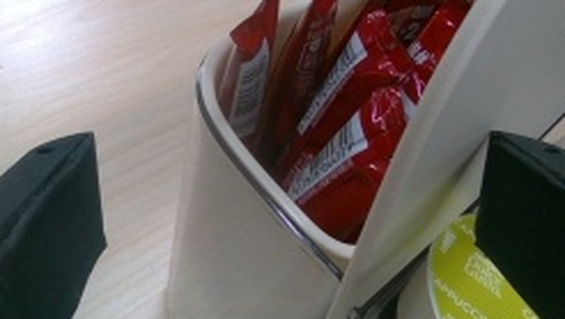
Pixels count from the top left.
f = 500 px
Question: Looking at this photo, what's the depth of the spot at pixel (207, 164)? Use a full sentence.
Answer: The spot at pixel (207, 164) appears at a camera distance of 13.1 cm.

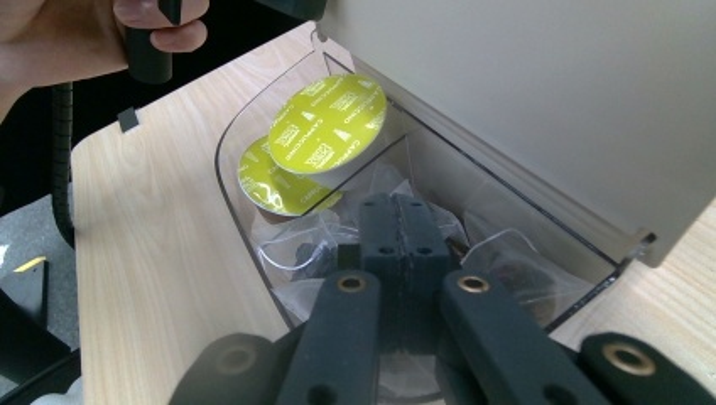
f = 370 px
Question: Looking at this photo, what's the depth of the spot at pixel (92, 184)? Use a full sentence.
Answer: The spot at pixel (92, 184) appears at a camera distance of 37.4 cm.

